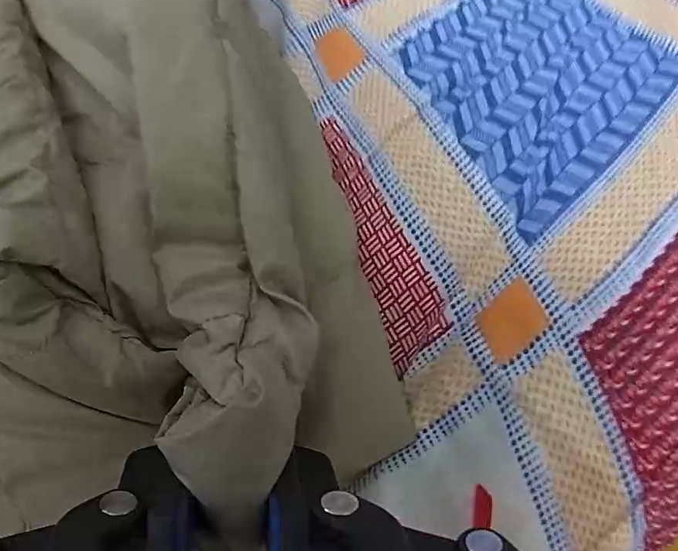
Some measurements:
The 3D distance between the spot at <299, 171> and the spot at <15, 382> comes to 0.10 m.
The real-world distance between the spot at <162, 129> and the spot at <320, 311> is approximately 0.06 m.
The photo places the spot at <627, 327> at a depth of 0.11 m.
